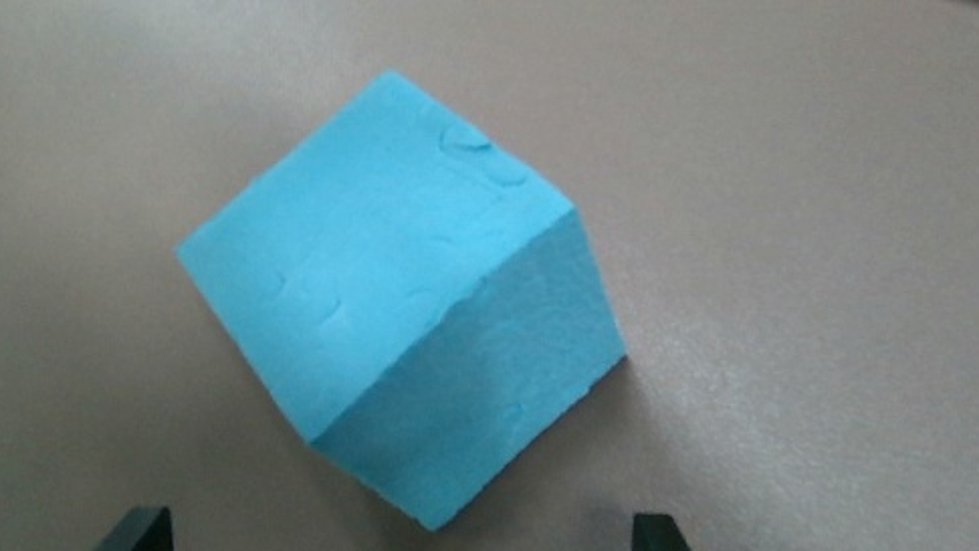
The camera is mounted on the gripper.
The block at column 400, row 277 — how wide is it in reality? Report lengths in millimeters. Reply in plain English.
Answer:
In reality, the block at column 400, row 277 is 61 mm wide.
